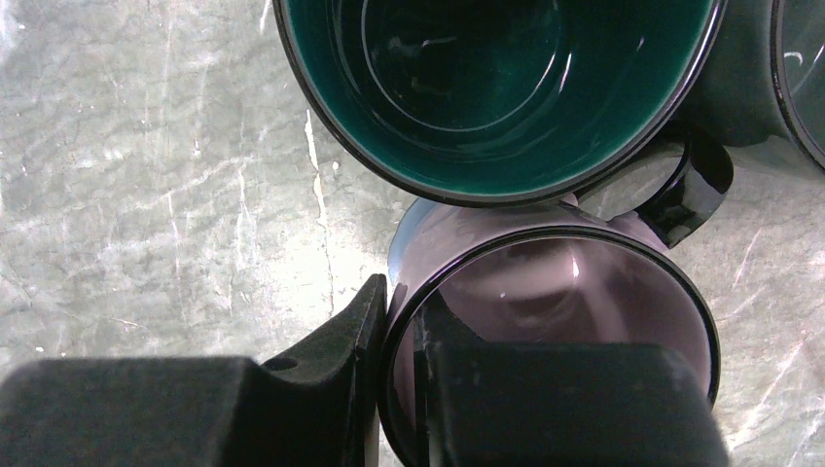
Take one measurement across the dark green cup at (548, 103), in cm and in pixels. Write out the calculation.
Physical span ≈ 7.5 cm
Edges: (311, 103), (678, 103)
Span in pixels = 678 - 311 = 367 px
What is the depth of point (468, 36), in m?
0.161
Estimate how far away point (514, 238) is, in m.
0.099
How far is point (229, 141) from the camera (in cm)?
17.8
